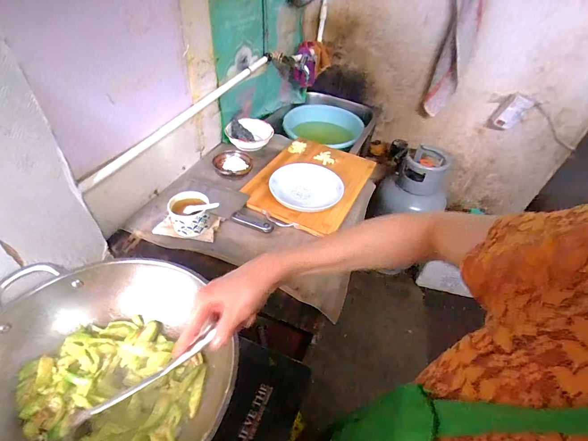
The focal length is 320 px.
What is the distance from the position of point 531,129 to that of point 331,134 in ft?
2.707

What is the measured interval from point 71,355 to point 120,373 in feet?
0.251

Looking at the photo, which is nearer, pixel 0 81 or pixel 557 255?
pixel 557 255

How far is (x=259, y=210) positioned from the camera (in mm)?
810

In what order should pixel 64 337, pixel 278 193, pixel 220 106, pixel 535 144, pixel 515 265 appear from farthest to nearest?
pixel 535 144 → pixel 220 106 → pixel 278 193 → pixel 64 337 → pixel 515 265

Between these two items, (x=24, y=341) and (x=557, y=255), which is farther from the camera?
(x=24, y=341)

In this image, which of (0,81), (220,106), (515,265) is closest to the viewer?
(515,265)

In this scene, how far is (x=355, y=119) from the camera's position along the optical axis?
1.388 metres

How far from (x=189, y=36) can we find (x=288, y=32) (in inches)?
20.54

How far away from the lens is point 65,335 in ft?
1.639

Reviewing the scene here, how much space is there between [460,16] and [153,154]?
1.220m

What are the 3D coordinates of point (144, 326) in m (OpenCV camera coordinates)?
(-0.250, 0.177, 0.532)

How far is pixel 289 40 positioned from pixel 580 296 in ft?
4.057

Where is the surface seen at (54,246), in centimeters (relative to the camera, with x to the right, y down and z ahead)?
(-43.9, 4.8, 58.0)

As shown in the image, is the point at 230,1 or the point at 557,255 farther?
the point at 230,1

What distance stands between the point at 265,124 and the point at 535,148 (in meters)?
1.167

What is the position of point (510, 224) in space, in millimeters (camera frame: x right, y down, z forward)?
(185, 4, 271)

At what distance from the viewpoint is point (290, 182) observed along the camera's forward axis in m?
0.840

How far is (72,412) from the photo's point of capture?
1.450 feet

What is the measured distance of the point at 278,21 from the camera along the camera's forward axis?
1.065 m

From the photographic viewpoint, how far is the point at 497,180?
146.6 cm

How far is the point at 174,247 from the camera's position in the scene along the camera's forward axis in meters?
0.703

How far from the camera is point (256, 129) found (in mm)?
1044
